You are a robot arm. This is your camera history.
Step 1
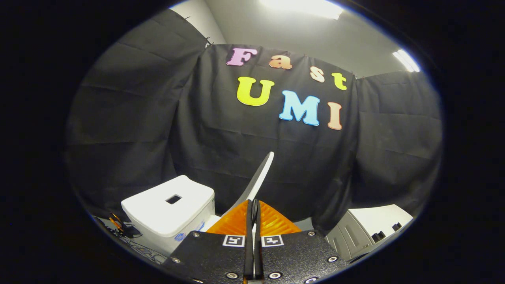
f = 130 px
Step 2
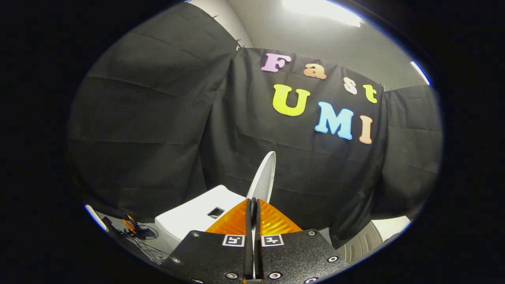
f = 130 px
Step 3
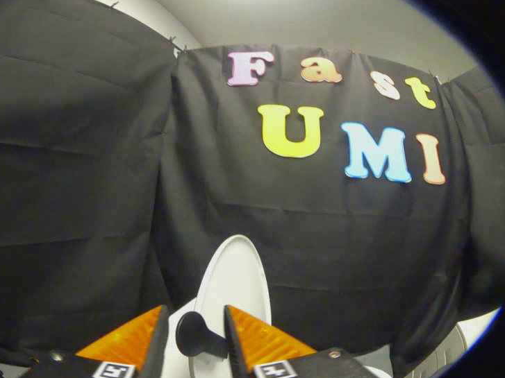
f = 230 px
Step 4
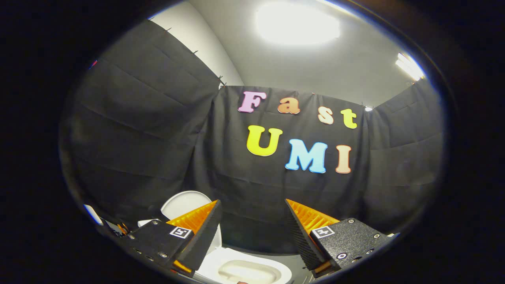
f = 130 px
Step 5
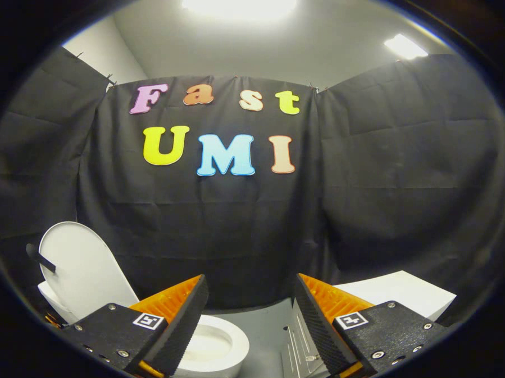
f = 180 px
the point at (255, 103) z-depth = 128 cm
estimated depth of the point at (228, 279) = 104 cm
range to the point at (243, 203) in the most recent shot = 112 cm
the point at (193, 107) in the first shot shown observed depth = 96 cm
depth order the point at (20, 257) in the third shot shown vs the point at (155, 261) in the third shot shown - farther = the point at (155, 261) in the third shot shown
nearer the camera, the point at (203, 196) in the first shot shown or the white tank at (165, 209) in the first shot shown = the white tank at (165, 209) in the first shot shown
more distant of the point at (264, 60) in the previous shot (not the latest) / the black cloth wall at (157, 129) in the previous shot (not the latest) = the point at (264, 60) in the previous shot (not the latest)
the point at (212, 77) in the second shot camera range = 90 cm
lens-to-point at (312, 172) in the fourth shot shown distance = 100 cm
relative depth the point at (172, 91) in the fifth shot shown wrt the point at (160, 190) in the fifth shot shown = 16 cm
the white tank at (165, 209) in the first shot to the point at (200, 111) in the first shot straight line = 91 cm
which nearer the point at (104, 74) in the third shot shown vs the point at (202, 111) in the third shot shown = the point at (104, 74) in the third shot shown
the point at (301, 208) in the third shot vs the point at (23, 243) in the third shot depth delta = 60 cm
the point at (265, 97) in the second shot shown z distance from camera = 104 cm
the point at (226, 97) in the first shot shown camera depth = 100 cm
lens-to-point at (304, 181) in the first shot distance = 104 cm
